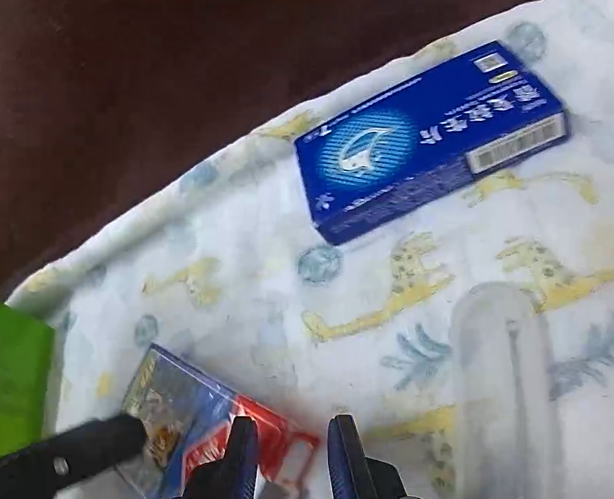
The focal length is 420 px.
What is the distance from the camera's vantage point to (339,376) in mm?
136

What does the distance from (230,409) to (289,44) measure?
15.0cm

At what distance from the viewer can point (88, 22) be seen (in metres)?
0.14

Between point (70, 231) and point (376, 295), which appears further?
point (70, 231)

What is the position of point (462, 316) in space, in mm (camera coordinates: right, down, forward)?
(49, 20, 125)

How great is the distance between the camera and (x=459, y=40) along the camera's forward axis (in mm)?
163

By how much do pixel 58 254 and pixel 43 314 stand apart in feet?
0.18

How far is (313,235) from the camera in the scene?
17.6 cm

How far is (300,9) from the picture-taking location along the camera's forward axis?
6.24 inches

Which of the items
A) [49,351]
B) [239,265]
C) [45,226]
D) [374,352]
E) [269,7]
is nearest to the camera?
[374,352]

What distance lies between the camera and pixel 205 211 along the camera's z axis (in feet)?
0.72

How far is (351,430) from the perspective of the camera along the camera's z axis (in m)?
0.11

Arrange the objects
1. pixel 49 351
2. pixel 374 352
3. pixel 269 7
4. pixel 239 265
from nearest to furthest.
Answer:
1. pixel 374 352
2. pixel 269 7
3. pixel 239 265
4. pixel 49 351

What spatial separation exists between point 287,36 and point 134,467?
7.41 inches

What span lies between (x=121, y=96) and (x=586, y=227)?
197 mm

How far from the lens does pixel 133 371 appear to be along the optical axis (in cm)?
19.3

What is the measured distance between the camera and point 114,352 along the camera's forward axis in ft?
0.69

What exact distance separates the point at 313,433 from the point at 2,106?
0.21 metres

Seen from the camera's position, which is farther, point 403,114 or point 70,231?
point 70,231

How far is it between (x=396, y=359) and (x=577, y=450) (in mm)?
64

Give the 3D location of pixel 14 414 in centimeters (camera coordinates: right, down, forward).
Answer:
(-18.6, 9.7, 20.6)

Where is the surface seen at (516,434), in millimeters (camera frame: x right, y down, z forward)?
(59, 48, 98)

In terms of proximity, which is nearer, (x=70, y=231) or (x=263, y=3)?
(x=263, y=3)
